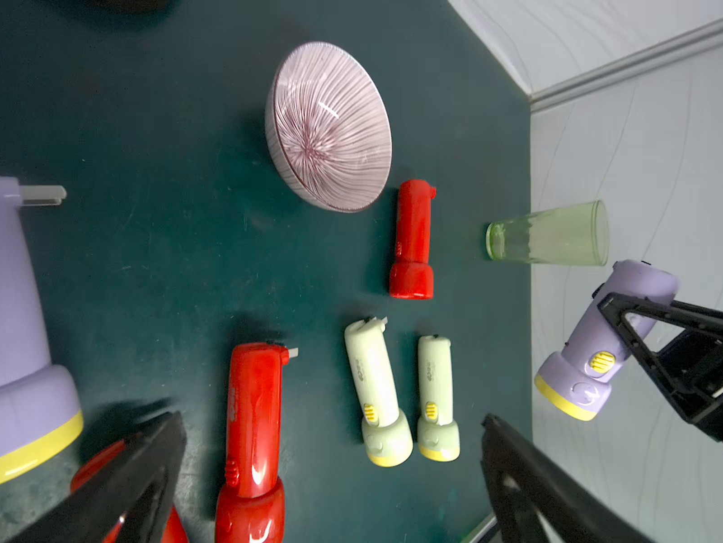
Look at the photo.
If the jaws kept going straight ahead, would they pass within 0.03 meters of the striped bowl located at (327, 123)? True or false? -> false
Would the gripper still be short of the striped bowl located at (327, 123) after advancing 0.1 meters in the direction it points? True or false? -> true
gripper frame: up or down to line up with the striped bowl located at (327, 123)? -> up
